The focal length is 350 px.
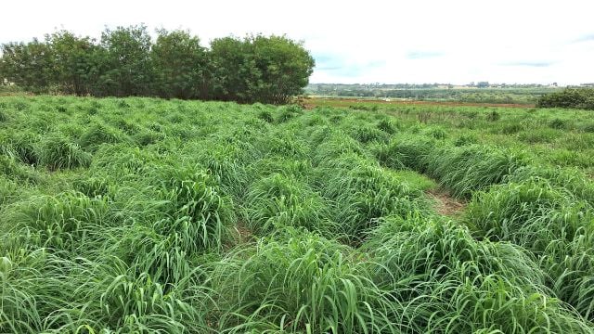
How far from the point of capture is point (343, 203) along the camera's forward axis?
4480 mm

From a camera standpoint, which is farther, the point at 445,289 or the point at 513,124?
the point at 513,124

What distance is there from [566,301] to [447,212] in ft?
7.87

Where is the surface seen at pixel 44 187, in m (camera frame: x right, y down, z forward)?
(-3.57, 0.29, 4.88)

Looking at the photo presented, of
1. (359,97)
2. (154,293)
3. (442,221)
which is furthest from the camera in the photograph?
(359,97)

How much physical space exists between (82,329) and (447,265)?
2.51 meters

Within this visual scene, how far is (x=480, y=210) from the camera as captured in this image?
4137mm

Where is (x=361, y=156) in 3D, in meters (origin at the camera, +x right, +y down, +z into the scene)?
(1.29, -0.21, 6.92)

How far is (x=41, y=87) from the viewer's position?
112 ft

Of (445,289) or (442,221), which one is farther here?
(442,221)

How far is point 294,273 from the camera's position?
2336mm

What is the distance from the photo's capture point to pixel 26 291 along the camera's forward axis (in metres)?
2.25

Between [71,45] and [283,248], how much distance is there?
40766mm

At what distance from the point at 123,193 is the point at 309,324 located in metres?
3.06

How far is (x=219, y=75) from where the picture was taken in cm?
3231

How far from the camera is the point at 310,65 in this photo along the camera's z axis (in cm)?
3588

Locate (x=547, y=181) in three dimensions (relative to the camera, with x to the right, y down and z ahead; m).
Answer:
(3.14, 0.18, 4.33)

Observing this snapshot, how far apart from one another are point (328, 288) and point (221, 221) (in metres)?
1.85

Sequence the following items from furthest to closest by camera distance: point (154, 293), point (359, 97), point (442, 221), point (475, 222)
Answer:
point (359, 97), point (475, 222), point (442, 221), point (154, 293)

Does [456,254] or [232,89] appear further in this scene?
[232,89]

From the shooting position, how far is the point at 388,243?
302cm

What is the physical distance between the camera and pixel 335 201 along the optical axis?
15.2ft

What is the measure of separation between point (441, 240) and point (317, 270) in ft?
3.72
